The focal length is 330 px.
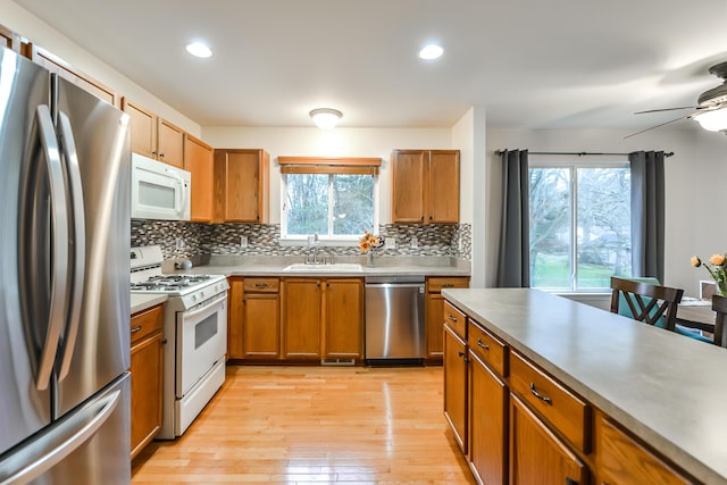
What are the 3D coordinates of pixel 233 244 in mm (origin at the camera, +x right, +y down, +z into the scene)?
(-1502, 26, 3777)

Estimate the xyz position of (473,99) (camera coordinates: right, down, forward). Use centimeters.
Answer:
(99, -130, 296)

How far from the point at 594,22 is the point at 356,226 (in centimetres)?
267

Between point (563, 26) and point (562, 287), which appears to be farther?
point (562, 287)

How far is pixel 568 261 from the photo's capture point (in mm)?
3889

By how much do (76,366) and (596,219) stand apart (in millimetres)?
4708

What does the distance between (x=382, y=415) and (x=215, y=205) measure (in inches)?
102

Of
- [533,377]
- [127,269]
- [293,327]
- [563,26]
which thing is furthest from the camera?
[293,327]

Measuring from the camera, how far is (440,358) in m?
3.21

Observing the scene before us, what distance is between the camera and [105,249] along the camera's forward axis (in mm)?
1173

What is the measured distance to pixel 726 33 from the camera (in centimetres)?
198

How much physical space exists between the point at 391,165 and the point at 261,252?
70.5 inches

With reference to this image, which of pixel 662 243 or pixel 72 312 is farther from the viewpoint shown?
pixel 662 243

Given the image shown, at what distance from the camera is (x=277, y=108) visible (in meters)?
3.18

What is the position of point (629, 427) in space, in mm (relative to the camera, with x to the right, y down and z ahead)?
(561, 390, 688)

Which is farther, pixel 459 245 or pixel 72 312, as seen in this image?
pixel 459 245

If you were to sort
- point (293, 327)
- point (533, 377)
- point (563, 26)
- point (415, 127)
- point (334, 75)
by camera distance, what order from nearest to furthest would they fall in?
point (533, 377) → point (563, 26) → point (334, 75) → point (293, 327) → point (415, 127)

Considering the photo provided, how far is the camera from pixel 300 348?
3.16 meters

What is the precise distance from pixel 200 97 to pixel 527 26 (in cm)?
263

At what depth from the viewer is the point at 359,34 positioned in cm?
199

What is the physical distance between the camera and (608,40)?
2055 mm

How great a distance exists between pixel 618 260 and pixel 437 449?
3.36 m

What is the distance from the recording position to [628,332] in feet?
4.16
